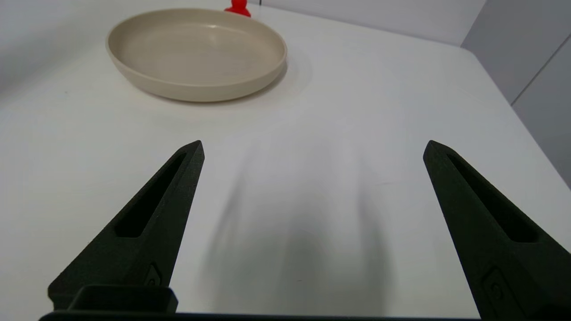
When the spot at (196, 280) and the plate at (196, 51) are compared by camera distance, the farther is the plate at (196, 51).
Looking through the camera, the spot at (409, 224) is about 228 mm away.
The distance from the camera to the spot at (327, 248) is 204 mm.
